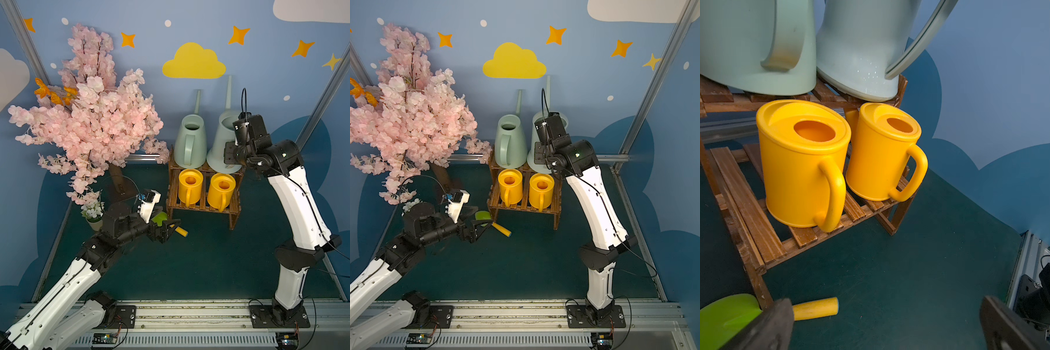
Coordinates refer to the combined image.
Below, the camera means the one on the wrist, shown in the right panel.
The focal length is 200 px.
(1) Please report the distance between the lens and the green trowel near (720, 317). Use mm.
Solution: 275 millimetres.
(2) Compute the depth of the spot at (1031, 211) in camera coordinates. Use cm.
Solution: 59.0 centimetres.
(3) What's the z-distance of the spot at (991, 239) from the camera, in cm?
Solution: 54.0 centimetres.
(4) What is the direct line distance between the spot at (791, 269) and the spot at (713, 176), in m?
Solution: 0.192 metres.
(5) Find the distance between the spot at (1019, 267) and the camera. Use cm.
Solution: 48.7 centimetres.
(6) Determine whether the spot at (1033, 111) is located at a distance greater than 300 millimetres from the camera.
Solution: Yes.
